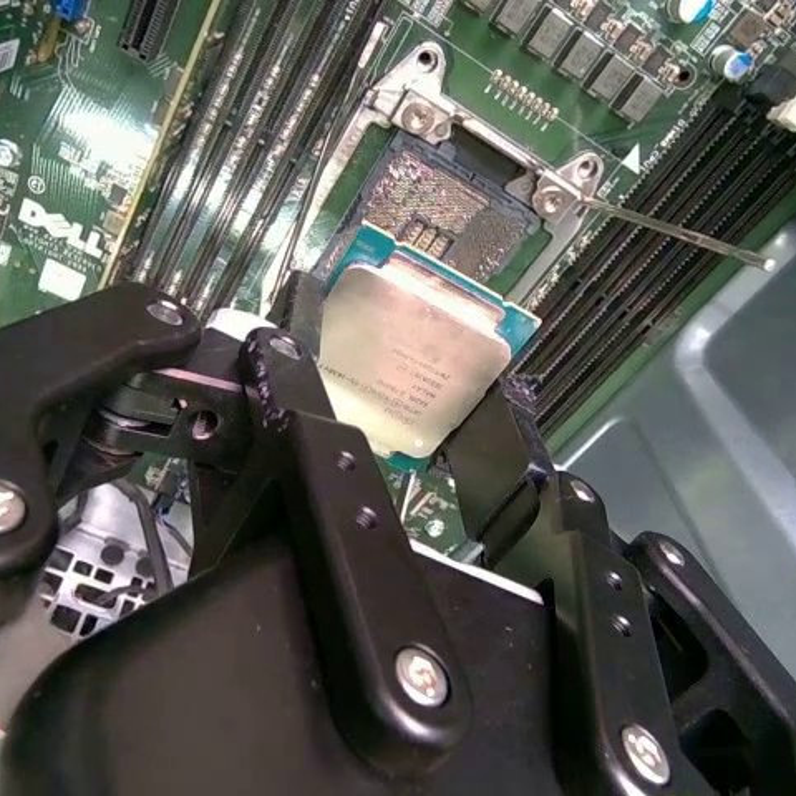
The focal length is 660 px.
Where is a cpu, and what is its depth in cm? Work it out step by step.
Position in the image: (407, 355)
Opposite edges: (322, 306), (481, 399)
Size in the image = sqrt((481 - 322)^2 + (399 - 306)^2) = 184 px
Real size ≈ 4.2 cm
Distance = focal length * real size / size in the image = 660 * 4.2 / 184 = 15.1 cm
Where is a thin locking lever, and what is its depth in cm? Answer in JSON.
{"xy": [672, 232], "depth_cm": 15.3}
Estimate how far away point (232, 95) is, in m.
0.18
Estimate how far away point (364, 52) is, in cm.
17.3
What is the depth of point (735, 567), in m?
0.17
